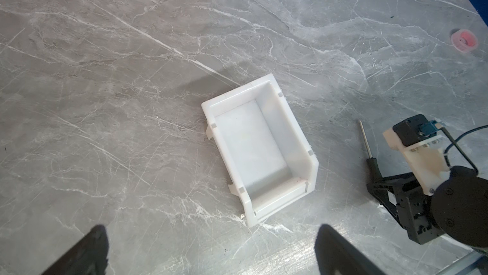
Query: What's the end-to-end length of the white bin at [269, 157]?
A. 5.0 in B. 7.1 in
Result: B
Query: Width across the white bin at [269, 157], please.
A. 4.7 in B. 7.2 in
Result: A
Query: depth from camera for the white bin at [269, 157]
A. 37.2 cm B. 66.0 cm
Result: A
